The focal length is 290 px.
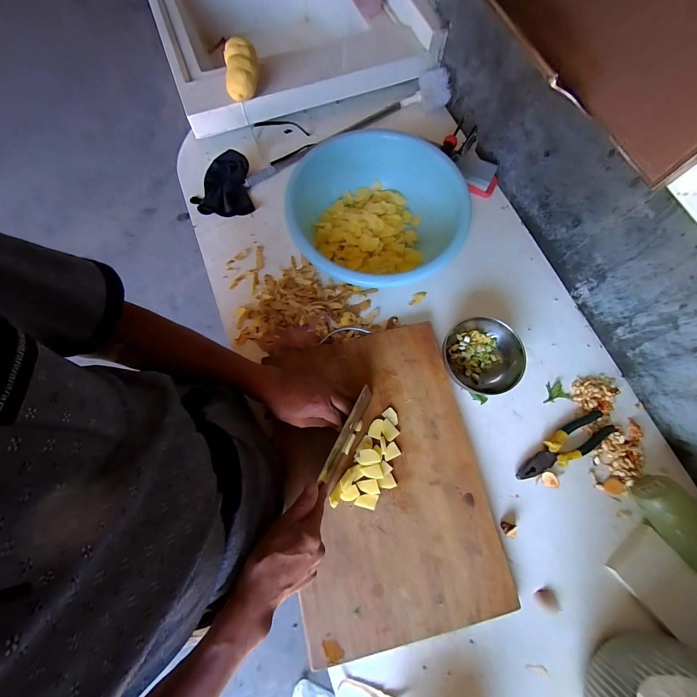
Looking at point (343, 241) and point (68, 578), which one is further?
point (343, 241)

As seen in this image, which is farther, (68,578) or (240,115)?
(240,115)

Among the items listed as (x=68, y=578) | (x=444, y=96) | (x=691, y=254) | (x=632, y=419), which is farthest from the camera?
(x=444, y=96)

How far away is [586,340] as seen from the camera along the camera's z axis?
23.34 inches

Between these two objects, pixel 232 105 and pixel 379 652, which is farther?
pixel 232 105

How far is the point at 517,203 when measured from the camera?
2.168 ft

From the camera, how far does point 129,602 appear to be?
20.3cm

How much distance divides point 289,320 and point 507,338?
0.412m

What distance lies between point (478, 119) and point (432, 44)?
0.672 feet

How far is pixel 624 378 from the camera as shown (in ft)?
1.882

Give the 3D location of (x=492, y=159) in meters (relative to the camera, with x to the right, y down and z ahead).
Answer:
(0.332, -0.435, 0.677)

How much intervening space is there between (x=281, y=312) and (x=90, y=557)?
18.10 inches

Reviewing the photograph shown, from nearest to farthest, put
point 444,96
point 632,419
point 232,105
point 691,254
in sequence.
point 691,254 → point 632,419 → point 232,105 → point 444,96

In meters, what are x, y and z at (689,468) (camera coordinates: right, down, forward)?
(0.608, 0.213, 0.525)

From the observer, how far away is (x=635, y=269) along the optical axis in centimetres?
48.8

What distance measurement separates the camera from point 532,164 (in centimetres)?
59.6

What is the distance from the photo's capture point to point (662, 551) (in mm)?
484

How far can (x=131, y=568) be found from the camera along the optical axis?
210 mm

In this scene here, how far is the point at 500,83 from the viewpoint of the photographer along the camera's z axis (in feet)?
1.959

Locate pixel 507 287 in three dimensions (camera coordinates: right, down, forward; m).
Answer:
(0.334, -0.129, 0.620)

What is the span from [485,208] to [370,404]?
1.693 ft

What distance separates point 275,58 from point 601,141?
71.3 centimetres

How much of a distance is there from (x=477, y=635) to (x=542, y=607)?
0.113 meters
